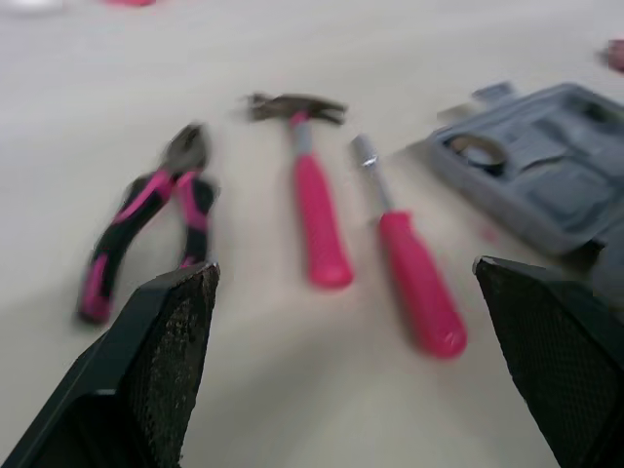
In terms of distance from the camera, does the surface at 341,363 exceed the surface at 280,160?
no
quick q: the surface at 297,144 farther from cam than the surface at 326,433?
yes
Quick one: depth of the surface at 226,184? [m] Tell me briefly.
Roughly 0.235 metres from the viewpoint.
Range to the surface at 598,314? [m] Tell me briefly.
About 0.065 metres from the camera.
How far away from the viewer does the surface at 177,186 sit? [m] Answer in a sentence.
The surface at 177,186 sits about 0.217 metres away.
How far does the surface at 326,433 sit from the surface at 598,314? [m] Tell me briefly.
Approximately 0.110 metres.
